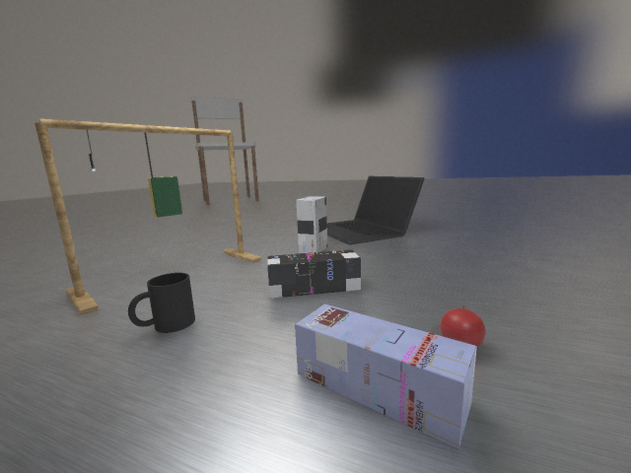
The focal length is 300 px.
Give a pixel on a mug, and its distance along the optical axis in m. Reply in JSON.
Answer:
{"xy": [167, 304], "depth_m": 0.497}

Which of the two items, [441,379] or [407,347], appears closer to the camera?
[441,379]

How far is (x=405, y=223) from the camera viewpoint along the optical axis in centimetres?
110.9

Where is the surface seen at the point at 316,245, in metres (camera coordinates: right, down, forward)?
(0.004, 0.028, 0.916)

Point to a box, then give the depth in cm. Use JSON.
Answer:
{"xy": [312, 224], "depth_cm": 90.2}

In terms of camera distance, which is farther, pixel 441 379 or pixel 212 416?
pixel 212 416

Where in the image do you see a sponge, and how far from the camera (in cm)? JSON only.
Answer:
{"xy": [165, 196], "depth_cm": 74.3}

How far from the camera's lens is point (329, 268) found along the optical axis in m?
0.630

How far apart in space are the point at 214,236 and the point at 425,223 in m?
0.903

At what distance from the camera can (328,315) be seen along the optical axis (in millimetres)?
394

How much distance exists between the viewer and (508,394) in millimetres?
347

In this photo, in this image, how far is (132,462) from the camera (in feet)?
0.929

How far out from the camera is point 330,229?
1225mm

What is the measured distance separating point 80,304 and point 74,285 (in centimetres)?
5.3

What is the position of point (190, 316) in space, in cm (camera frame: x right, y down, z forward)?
(-21.8, 14.1, 53.0)

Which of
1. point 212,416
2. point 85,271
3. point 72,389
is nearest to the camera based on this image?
point 212,416

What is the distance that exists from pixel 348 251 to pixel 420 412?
410 mm

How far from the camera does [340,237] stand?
42.13 inches

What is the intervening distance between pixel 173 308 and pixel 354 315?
0.308 meters

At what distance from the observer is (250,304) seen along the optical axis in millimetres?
600
